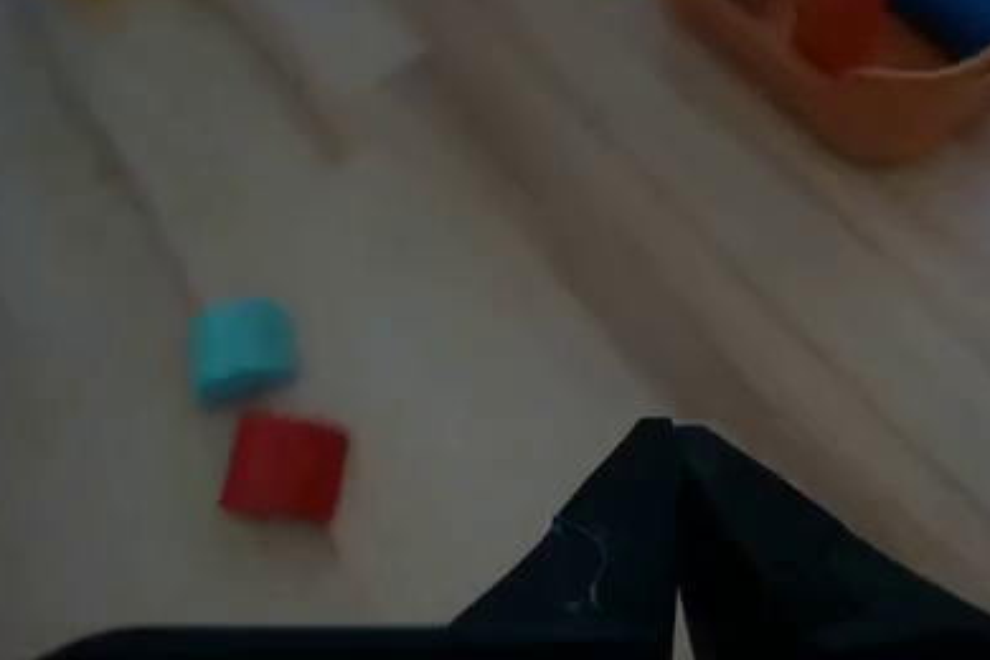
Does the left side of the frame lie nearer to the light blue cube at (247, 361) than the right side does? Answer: yes
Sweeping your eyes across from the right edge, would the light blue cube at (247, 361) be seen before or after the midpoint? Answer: after
